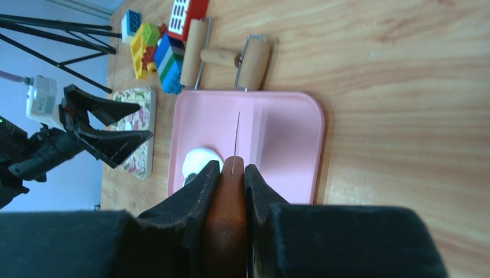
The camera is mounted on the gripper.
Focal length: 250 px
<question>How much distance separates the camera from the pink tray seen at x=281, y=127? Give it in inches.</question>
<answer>11.5 in.</answer>
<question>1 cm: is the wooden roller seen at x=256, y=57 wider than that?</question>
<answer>Yes.</answer>
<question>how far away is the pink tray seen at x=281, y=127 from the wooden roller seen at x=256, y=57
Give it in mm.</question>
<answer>91 mm.</answer>
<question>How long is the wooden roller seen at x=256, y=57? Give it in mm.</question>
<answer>60 mm.</answer>
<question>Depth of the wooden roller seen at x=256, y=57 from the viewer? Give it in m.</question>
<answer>0.301 m.</answer>
